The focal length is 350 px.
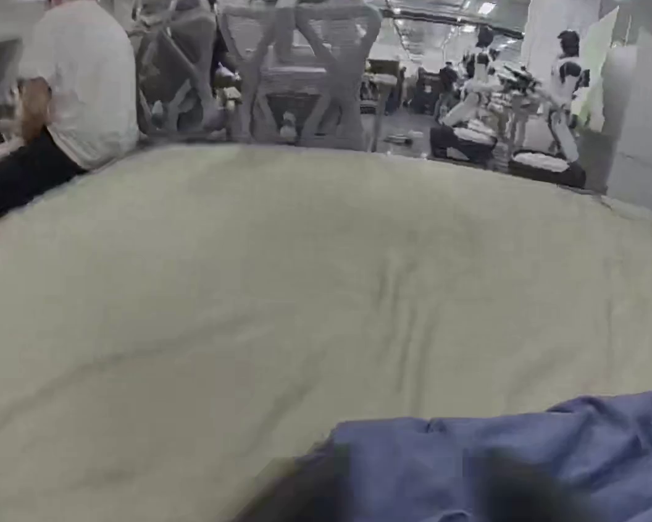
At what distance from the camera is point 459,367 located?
268mm

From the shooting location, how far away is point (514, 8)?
15.710 ft

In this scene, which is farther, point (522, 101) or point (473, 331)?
point (522, 101)

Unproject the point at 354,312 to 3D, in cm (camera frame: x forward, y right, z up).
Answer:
(33.6, 2.7, -4.9)

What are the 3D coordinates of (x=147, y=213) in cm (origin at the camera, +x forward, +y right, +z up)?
(58.3, -31.7, 8.8)

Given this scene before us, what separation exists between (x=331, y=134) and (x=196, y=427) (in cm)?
115.7

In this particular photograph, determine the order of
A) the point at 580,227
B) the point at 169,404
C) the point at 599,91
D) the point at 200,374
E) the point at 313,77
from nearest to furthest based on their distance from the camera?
the point at 169,404, the point at 200,374, the point at 580,227, the point at 313,77, the point at 599,91

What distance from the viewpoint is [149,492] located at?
0.555 ft

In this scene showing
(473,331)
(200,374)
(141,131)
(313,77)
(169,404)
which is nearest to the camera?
(169,404)

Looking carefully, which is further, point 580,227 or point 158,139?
point 158,139

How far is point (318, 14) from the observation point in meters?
0.864

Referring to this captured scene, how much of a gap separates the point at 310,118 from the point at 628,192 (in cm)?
300.6

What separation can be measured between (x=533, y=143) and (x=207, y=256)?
381.1 cm

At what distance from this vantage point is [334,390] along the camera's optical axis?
9.80 inches

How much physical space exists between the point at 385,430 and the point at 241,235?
1.228 ft

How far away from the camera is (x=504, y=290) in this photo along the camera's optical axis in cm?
37.9

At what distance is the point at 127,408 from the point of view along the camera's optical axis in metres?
0.226

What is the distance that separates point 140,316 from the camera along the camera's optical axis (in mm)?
325

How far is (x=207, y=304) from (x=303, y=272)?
11.4 centimetres

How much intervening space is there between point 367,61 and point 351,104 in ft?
0.576

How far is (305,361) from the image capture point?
27.6cm

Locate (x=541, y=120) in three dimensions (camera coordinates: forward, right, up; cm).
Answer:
(303.0, 214.0, 155.3)

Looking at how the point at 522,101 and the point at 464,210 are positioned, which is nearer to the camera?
the point at 464,210
